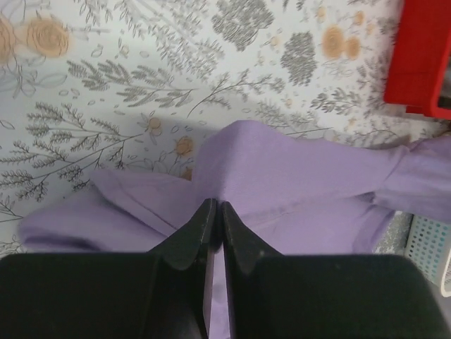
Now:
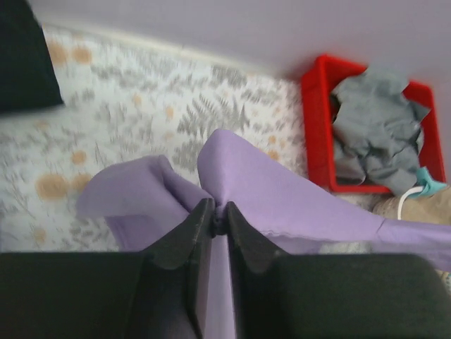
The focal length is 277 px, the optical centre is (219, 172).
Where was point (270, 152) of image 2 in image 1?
[351, 40]
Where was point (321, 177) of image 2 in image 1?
[411, 90]
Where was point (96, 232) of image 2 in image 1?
[79, 135]
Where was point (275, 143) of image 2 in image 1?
[360, 25]
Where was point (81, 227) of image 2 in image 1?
[50, 124]
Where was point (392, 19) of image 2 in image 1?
out of view
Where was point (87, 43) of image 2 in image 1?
out of view
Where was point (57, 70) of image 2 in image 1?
out of view
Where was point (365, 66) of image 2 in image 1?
out of view
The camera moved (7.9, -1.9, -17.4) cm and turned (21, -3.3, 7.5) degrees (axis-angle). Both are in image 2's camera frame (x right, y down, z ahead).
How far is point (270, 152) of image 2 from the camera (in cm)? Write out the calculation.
Match in image 1: (351, 40)
Lens distortion: small
With the camera's turn undone = (351, 40) rotated by (-21, 3.3, -7.5) degrees = (345, 133)
Shift in x = 345 − 270 = 75 px
Pixels from centre = 345 − 219 = 126 px
Depth = (focal length × move right − pixels from centre × move ahead) / shift = (277 × 7.9 − 126 × (-17.4)) / 75 = (2188.3 − (-2192.4)) / 75 = 4380.7 / 75 = 58.4 cm
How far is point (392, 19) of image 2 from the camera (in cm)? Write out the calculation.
Match in image 1: out of view, so can't triangulate
Estimated depth ≈ 47.8 cm
